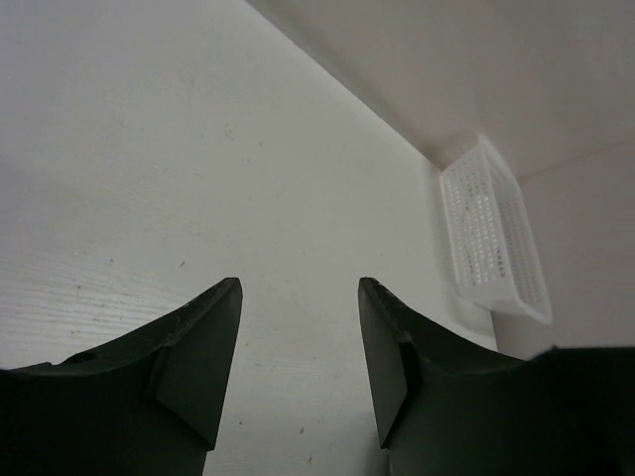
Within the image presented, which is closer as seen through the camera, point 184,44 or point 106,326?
point 106,326

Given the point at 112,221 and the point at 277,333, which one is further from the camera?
the point at 277,333

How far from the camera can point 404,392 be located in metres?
0.079

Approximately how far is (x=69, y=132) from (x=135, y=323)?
0.145m

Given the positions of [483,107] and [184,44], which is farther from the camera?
[483,107]

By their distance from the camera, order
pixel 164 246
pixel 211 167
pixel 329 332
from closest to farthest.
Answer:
pixel 164 246 < pixel 211 167 < pixel 329 332

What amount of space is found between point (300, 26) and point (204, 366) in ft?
1.806

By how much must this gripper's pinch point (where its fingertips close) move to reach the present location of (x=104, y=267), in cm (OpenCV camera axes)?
(-13.8, 0.0, 11.8)

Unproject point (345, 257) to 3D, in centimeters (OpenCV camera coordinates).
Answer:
(4.4, 1.7, 48.1)

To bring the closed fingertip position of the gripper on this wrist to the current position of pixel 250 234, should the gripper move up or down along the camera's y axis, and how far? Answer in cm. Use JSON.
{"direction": "up", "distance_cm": 2.5}

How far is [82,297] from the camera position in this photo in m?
0.252

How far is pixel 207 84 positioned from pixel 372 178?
0.288 meters

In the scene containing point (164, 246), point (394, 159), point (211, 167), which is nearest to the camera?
point (164, 246)

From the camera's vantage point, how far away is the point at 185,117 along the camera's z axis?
1.167 ft

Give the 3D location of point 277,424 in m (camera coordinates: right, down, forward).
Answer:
(-0.029, 0.159, 0.336)

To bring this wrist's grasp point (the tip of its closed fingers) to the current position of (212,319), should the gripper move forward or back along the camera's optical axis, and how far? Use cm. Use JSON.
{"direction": "back", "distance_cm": 3.7}

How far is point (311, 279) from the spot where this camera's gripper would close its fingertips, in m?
0.272

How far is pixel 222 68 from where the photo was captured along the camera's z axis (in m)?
0.411

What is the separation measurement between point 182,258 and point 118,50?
185 mm

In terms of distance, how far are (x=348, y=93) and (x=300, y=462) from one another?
20.18 inches

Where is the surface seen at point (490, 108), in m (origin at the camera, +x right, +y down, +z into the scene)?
(0.324, -0.242, 0.688)

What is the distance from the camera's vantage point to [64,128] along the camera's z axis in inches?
10.77

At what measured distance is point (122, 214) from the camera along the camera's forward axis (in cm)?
28.7

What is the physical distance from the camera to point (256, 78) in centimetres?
44.8

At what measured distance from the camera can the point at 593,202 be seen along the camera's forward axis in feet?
2.586

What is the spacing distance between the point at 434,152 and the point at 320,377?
569 millimetres

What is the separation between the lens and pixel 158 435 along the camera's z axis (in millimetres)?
75
